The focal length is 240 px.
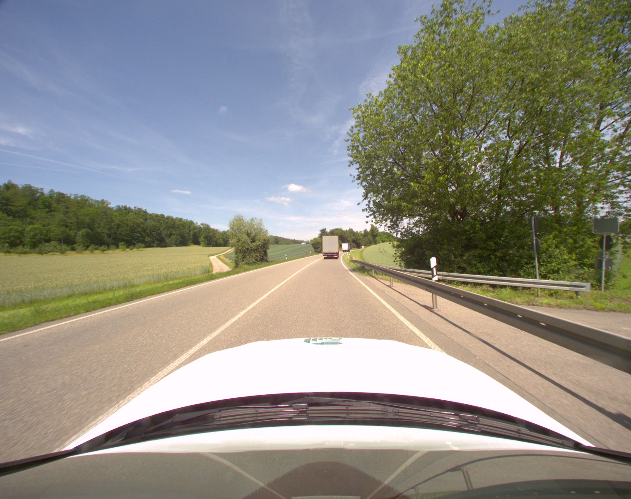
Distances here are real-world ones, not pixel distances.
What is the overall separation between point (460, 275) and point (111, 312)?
12206 mm

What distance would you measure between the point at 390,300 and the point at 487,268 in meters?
6.69

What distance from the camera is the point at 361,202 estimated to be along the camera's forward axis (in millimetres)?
15651

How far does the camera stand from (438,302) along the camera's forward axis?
6.92 metres

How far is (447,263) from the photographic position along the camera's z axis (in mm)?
11902

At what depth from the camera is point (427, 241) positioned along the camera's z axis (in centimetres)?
1325

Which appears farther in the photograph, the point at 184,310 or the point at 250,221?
the point at 250,221

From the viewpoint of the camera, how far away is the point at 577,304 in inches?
304

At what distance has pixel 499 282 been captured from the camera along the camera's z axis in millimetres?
9268

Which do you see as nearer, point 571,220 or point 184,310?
point 184,310

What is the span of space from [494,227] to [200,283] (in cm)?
1391

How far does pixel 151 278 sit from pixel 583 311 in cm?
3097

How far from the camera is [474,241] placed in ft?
38.0

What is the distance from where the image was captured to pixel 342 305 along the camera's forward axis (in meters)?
6.38

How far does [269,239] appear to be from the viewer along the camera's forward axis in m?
40.0

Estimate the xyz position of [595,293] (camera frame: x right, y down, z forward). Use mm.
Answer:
(10159, 1641, 8711)

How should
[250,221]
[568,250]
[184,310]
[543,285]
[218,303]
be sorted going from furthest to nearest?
[250,221], [568,250], [543,285], [218,303], [184,310]

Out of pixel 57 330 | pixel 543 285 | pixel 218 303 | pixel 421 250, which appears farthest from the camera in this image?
pixel 421 250

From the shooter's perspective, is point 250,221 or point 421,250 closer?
point 421,250

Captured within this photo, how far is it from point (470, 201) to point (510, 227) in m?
2.24

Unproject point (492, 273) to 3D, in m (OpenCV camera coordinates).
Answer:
(7.93, 1.18, 10.87)

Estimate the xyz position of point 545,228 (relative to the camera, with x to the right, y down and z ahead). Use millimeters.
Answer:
(10191, -876, 10642)

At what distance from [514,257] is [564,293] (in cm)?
210
